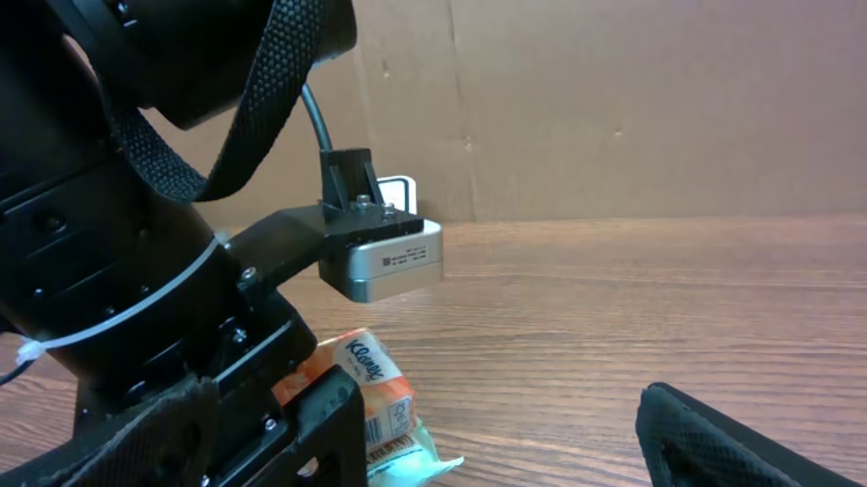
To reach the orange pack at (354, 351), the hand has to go left.
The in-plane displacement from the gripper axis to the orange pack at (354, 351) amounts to 3.4 centimeters left and 5.6 centimeters down.
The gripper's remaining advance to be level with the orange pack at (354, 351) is 8.8 centimeters.
